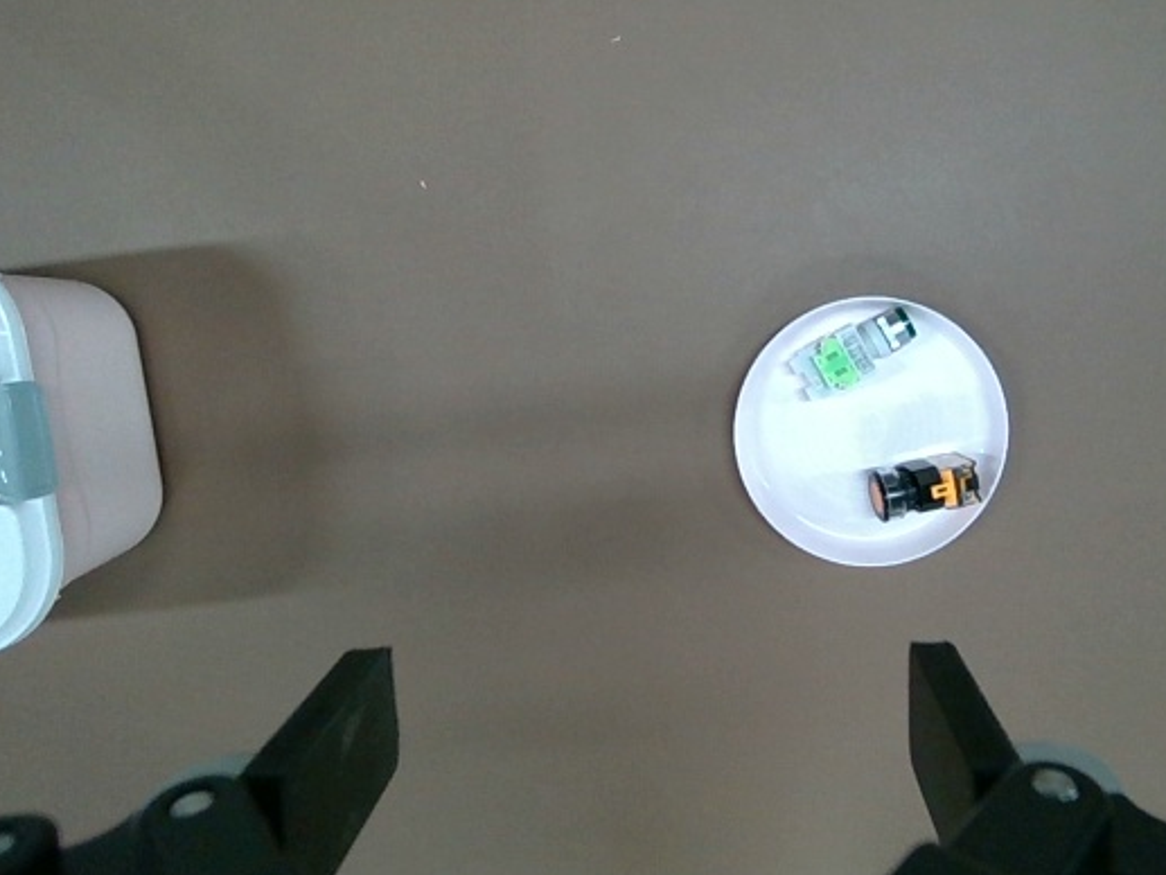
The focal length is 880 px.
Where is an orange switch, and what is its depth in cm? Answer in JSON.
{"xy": [925, 488], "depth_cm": 57.6}
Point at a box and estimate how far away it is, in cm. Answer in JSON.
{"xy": [62, 454], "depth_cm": 50.8}
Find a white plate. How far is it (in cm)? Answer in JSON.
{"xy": [795, 476], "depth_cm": 61.1}
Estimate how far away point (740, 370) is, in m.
0.610
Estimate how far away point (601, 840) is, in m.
0.637
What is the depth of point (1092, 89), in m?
0.587
